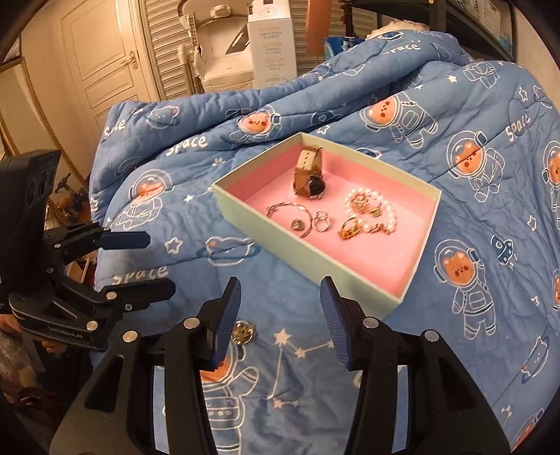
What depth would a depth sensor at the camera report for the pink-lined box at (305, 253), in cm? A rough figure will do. 16
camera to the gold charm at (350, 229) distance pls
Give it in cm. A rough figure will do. 21
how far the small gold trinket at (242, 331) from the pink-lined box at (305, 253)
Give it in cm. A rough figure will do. 8
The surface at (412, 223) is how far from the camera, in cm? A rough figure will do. 22
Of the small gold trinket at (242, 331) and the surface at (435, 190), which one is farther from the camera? surface at (435, 190)
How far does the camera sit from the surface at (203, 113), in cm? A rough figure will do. 30
